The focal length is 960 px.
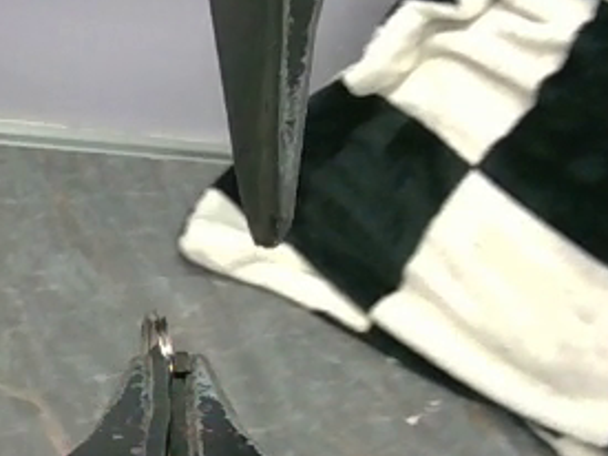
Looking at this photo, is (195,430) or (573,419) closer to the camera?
(195,430)

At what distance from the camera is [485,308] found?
0.60 metres

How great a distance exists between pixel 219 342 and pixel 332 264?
99mm

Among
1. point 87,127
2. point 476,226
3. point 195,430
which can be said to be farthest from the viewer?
point 87,127

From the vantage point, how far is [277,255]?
0.64m

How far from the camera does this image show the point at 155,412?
113 millimetres

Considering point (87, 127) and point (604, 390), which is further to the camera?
point (87, 127)

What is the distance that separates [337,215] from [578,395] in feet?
0.61

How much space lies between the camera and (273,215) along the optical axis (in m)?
0.18

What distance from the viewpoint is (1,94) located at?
28.47 inches

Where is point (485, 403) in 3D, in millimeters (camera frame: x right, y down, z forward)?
(116, 115, 640)

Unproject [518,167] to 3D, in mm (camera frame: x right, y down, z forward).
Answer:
(123, -35, 580)

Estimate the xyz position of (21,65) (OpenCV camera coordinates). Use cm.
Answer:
(-21.5, -12.3, 71.0)

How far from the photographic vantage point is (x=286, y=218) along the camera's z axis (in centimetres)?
18.5

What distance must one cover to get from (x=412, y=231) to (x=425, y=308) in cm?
5.1

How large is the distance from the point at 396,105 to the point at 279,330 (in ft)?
0.55

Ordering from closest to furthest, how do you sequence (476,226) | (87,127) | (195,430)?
(195,430) < (476,226) < (87,127)

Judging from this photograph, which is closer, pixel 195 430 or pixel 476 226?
pixel 195 430

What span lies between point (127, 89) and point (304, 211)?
0.620 ft

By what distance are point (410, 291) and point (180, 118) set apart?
267mm

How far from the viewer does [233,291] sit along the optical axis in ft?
2.07

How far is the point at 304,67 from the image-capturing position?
175mm

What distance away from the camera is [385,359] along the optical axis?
2.084 ft
